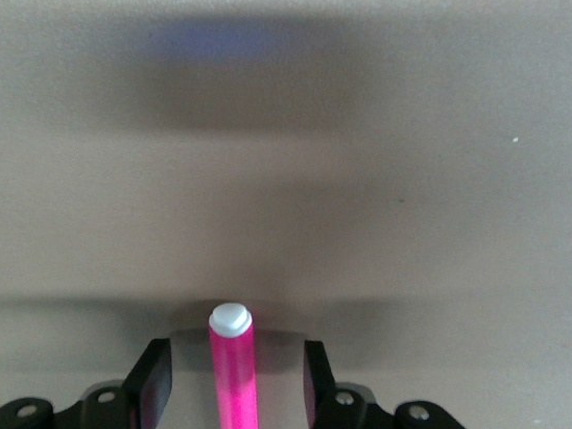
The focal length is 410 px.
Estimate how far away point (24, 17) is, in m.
0.109
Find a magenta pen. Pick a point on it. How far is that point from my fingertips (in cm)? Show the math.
Where the fingertips would meet: at (240, 361), depth ≈ 16.4 cm
Magenta pen: at (234, 381), depth ≈ 14.9 cm
Forward = object depth − fingertip depth = 14.9 − 16.4 = -1.5 cm
Right of the fingertips ≈ -0.1 cm
Down from the fingertips ≈ 0.2 cm
Total distance = √(forward² + right² + down²) = √((-1.5)² + (-0.1)² + 0.2²) = 1.5 cm
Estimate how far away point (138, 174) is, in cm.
12.8
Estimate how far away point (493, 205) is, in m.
0.134
